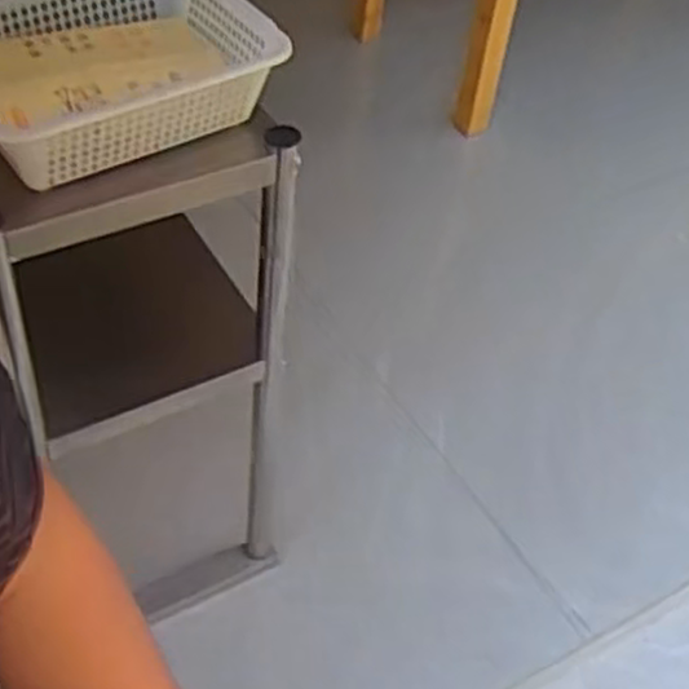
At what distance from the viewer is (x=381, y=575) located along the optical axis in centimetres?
183.1

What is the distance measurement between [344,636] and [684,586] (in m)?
0.587

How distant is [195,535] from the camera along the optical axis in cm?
165.1

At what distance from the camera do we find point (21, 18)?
97.9 cm

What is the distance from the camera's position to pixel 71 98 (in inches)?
36.07

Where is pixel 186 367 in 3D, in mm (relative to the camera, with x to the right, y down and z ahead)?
(-240, 34, 1481)

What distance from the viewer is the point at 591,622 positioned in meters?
1.694

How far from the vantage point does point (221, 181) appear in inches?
38.91

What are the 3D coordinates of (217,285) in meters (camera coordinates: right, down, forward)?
(-0.184, -0.087, 1.411)

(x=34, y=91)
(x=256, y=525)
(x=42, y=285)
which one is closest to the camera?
(x=34, y=91)

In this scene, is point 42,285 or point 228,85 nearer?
point 228,85

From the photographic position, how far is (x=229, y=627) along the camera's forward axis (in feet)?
5.790

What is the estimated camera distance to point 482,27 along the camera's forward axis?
94.51 inches

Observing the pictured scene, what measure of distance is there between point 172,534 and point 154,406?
0.536m

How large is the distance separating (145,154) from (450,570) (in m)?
1.115

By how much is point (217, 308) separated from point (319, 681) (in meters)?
0.679

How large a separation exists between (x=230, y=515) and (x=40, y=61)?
92.1 centimetres

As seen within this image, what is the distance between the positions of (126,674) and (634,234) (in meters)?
2.250

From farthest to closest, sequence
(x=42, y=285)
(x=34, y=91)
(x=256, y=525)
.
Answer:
(x=256, y=525) > (x=42, y=285) > (x=34, y=91)

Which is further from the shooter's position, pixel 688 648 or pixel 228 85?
pixel 688 648

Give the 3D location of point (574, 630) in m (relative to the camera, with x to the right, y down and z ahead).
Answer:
(0.376, 0.467, 1.683)

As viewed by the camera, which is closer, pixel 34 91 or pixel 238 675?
pixel 34 91

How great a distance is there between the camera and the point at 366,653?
1730 millimetres
